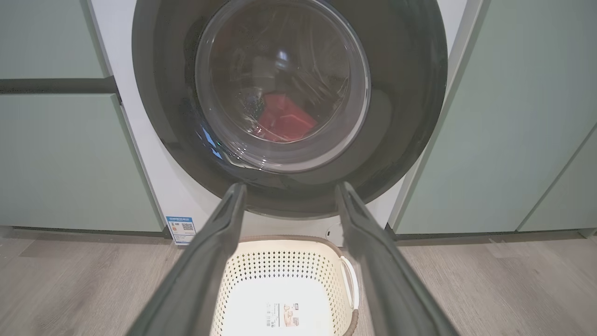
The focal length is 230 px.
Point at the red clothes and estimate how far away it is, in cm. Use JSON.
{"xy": [284, 118], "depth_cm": 47.8}
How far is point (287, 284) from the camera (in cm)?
59.4
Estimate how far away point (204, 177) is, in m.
0.48
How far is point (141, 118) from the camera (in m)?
0.44
